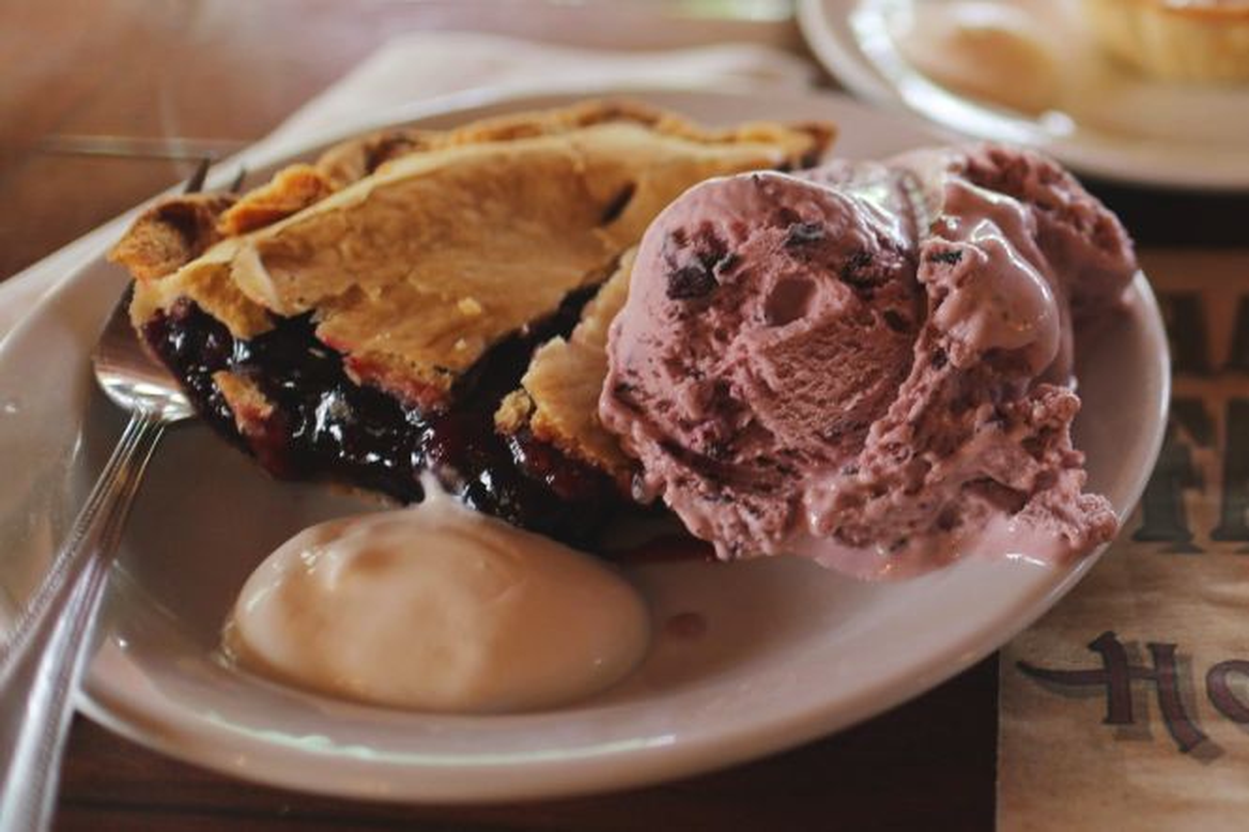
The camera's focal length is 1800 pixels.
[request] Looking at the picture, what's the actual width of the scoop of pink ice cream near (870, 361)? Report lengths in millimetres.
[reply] About 78 millimetres.
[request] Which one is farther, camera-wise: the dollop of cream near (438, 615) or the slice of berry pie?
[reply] The slice of berry pie.
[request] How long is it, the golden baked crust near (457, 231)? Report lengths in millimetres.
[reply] About 124 millimetres.
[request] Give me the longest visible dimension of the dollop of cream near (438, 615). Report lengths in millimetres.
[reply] About 59 millimetres.
